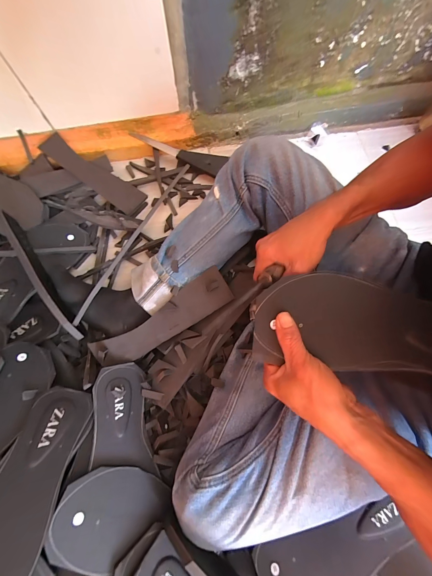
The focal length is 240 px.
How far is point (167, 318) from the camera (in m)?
0.42
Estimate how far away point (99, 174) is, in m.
0.55
